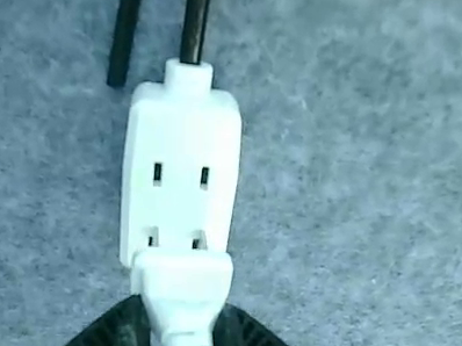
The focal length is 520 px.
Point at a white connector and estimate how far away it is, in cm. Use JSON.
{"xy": [183, 136], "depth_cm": 12.7}
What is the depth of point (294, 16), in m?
0.129
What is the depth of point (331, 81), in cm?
13.8
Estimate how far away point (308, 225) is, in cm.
16.0
